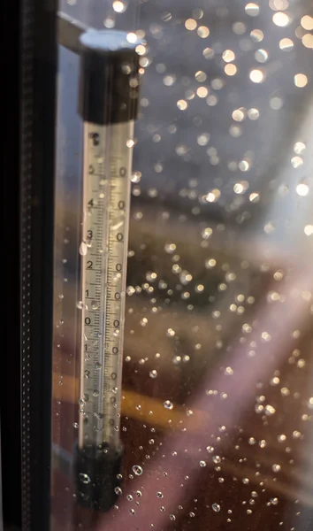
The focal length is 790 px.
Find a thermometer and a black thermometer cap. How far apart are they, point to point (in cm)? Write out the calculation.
Thermometer: pixel (103, 257), depth ≈ 32.9 cm
Black thermometer cap: pixel (109, 77), depth ≈ 30.6 cm
Difference in the image plane ≈ 7.0 cm
Depth difference = 32.9 − 30.6 = 2.3 cm
Straight-line distance = √(difference in the image plane² + depth difference²) = √(7.0² + 2.3²) = 7.4 cm
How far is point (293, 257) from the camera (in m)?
0.338
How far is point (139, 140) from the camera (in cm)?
31.8
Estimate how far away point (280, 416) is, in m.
0.344
